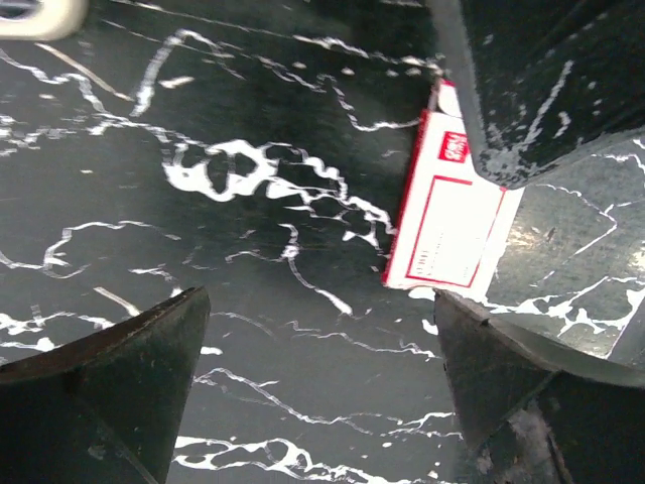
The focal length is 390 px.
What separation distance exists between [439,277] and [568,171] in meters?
0.06

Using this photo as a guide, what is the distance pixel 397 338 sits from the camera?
18.0cm

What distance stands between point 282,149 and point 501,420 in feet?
0.37

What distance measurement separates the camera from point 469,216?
14.3 cm

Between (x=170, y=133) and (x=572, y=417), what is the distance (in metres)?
0.15

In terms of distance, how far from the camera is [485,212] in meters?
0.14

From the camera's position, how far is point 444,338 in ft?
0.45

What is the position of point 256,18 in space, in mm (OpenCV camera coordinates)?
(-23, -77, 133)

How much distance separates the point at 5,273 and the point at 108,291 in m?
0.05

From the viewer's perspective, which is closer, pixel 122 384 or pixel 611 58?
pixel 611 58

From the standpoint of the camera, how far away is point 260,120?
5.75 inches

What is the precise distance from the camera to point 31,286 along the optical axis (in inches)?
7.28

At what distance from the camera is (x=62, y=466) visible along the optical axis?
0.07 metres

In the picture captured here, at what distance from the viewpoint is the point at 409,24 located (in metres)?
0.13

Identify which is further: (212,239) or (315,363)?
(315,363)

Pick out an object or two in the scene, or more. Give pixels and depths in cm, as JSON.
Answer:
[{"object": "table", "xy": [320, 303], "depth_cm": 17.5}]

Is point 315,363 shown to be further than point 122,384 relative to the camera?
Yes

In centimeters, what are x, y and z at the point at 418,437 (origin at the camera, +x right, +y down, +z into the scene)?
(4.9, 10.0, 20.3)
